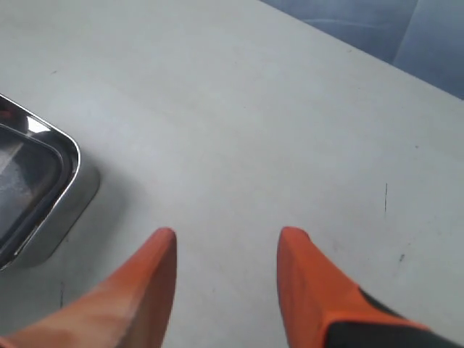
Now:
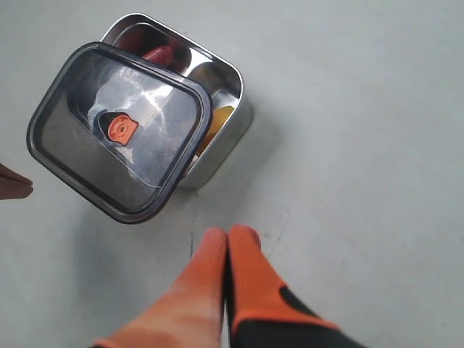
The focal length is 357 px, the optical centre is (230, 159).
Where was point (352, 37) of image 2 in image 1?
[222, 82]
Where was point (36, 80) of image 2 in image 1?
out of view
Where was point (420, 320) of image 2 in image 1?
hidden
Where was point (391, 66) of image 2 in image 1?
[255, 108]
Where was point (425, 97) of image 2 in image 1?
[283, 135]
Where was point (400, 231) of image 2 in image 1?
[270, 255]
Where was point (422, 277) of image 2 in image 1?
hidden
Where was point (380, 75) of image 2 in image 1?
[247, 116]
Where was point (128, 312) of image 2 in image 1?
out of view
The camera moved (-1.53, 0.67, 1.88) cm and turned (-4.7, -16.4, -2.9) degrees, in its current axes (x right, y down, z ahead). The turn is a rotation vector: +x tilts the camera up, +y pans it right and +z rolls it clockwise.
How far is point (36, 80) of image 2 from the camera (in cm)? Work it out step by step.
Same point in image 1: out of view, so can't triangulate
Depth ≈ 59.7 cm
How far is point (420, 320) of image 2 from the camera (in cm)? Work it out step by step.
Same point in image 1: hidden, so can't triangulate
Depth ≈ 29.5 cm
